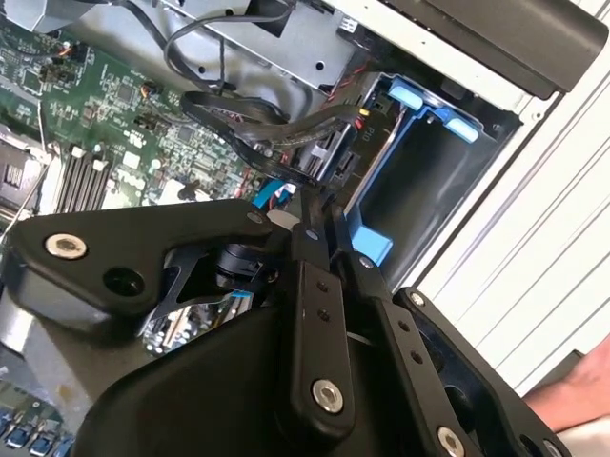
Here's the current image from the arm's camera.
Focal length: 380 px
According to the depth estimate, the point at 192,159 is 34cm from the camera.
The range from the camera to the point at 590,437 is 52cm.
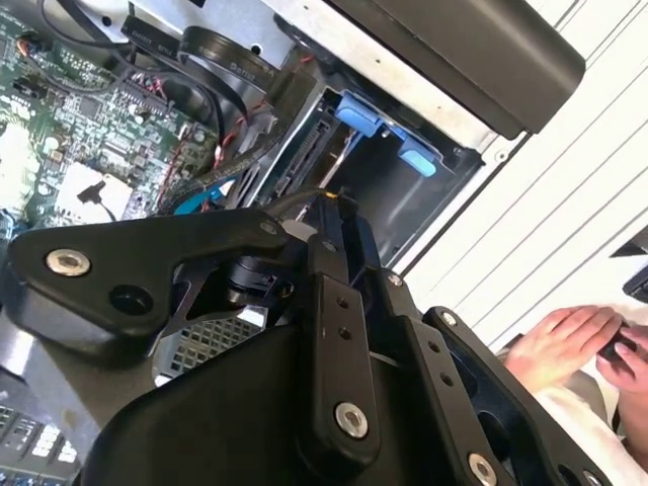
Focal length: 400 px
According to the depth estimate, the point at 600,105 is 31cm from the camera.
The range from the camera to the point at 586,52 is 29cm.
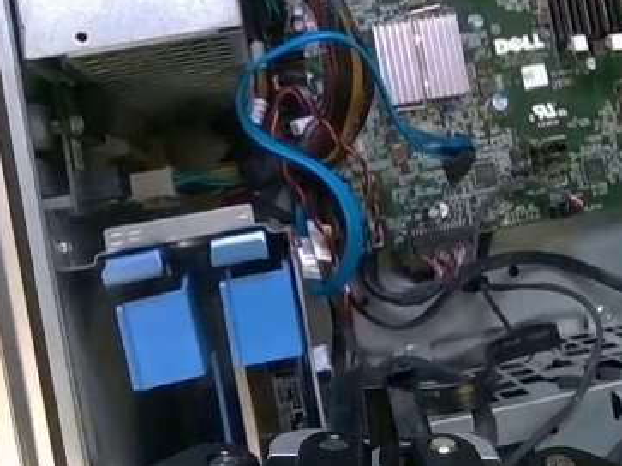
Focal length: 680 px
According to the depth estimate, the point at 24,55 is 19cm from the camera.
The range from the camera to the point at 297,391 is 21cm.
